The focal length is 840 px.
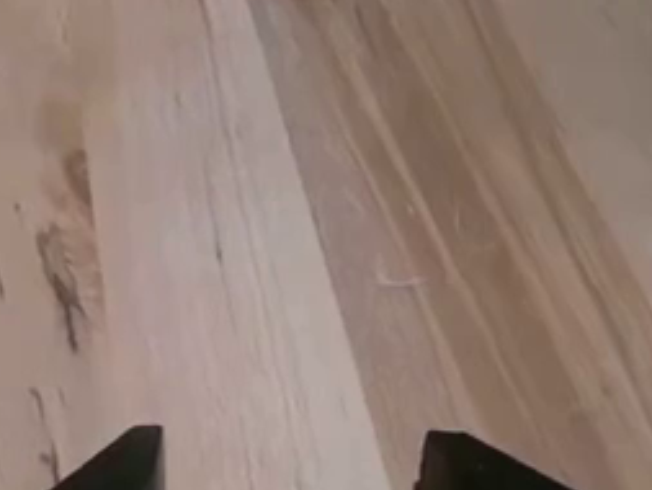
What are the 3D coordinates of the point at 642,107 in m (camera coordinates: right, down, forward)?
(0.063, -0.027, 0.183)

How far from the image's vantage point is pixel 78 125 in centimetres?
19.0

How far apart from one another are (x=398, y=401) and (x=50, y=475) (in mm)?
63

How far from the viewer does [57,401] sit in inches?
5.98

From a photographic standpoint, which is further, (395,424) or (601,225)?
(601,225)

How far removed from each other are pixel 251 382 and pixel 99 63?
3.67 inches

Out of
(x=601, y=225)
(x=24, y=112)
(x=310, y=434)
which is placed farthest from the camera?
(x=24, y=112)

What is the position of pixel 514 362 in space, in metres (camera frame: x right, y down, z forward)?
(0.032, 0.021, 0.152)

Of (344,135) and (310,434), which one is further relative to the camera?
(344,135)

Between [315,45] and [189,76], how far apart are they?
0.030 m

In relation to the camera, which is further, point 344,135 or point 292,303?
point 344,135

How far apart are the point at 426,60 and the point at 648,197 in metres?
0.055

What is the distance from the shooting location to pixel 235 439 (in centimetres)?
14.6

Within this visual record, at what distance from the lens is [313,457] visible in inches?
5.66

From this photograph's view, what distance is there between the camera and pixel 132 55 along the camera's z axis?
0.202m

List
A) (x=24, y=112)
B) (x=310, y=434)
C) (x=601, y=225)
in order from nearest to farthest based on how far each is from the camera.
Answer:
(x=310, y=434)
(x=601, y=225)
(x=24, y=112)

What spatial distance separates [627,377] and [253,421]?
0.064 metres

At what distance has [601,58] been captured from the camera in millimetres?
191

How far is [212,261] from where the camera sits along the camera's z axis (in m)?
0.167

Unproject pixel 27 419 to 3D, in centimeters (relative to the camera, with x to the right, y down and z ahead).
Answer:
(-5.6, 3.2, 15.0)

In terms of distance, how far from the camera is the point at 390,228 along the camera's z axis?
16.9cm

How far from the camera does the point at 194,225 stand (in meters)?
0.173

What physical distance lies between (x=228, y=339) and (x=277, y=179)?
3.8 cm
